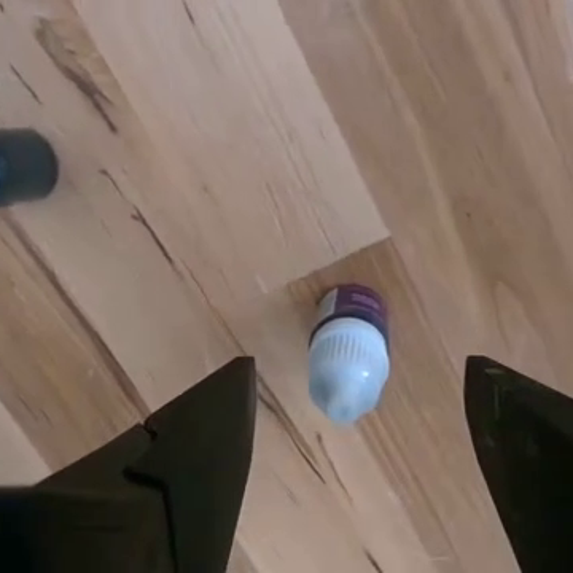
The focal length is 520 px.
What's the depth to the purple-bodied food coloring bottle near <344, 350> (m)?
0.106 m or so.
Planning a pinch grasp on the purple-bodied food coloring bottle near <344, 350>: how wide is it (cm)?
I'd estimate 1.8 cm.
